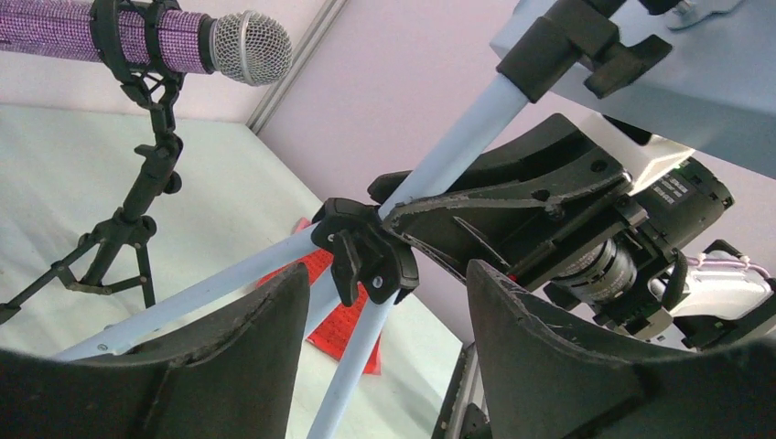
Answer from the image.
Suppose the photo is turned upside down. Does the glittery purple microphone near (x=243, y=48) end up nearer the bottom than the black mic mount near (x=127, y=229)?
yes

Splitting the image down the middle, would the left piece hold more or less of the glittery purple microphone near (x=243, y=48) than the right piece?
more

Seen from the camera, to align the gripper with the glittery purple microphone near (x=243, y=48), should I move the gripper right or left?
left

